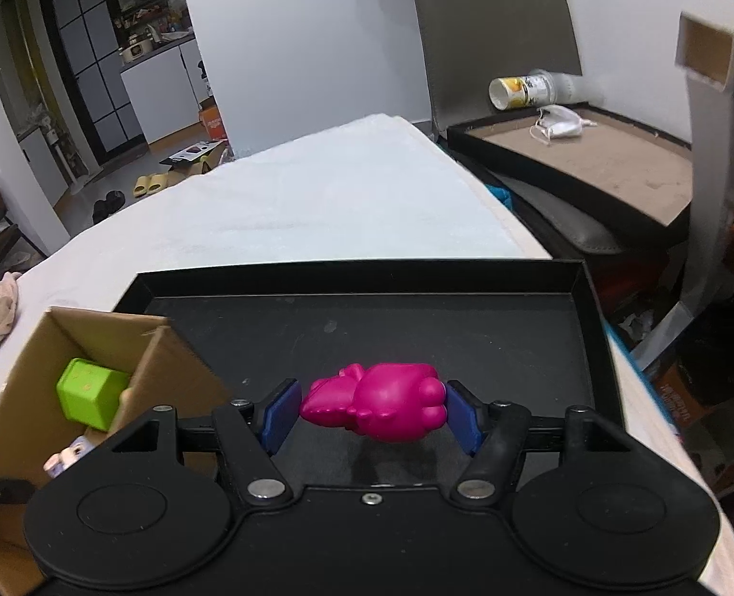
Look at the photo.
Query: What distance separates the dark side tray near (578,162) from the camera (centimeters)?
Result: 44.3 cm.
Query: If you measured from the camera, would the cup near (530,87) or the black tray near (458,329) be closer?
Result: The black tray.
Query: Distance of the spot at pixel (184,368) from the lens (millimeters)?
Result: 179 mm.
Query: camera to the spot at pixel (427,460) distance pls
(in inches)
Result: 7.7 in.
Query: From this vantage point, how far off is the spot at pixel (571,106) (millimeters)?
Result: 592 mm.
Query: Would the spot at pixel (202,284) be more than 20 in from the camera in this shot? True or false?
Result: False.
